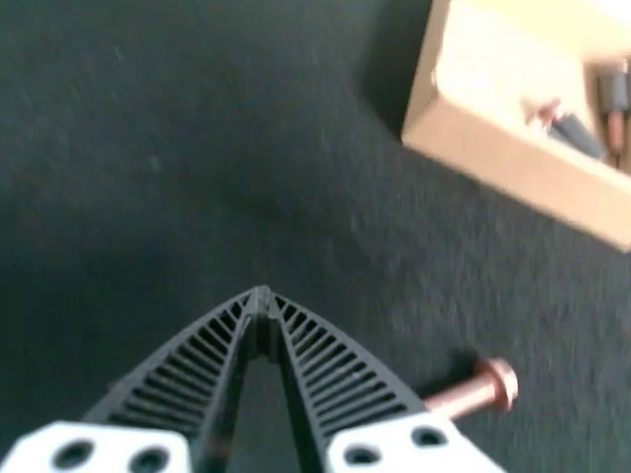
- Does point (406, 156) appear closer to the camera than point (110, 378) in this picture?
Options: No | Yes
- No
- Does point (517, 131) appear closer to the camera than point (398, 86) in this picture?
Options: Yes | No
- Yes
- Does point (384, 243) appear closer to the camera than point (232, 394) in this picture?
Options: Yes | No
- No
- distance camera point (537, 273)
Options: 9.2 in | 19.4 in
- 9.2 in
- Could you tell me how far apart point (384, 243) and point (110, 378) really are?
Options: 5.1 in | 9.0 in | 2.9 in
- 5.1 in
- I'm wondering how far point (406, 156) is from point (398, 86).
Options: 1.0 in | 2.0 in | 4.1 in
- 2.0 in
